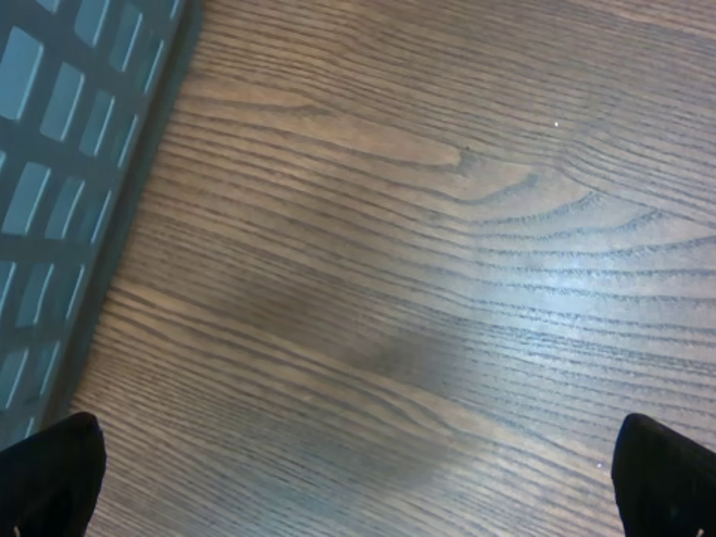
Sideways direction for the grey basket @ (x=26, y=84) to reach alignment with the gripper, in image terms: right.
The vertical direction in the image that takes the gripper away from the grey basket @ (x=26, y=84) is down.
